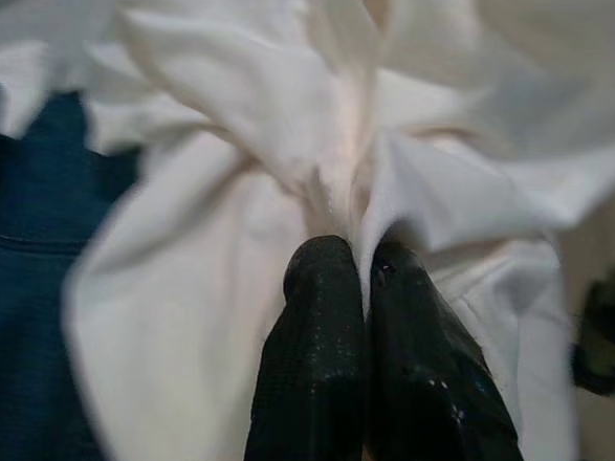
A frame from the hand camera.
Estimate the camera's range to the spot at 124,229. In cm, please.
It's roughly 12.5 centimetres from the lens.
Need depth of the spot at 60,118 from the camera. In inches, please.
Somewhere near 9.2 inches.
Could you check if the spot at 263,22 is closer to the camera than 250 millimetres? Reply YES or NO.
YES
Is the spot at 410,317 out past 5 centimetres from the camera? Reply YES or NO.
YES
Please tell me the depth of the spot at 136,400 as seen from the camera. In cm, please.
10.5 centimetres.
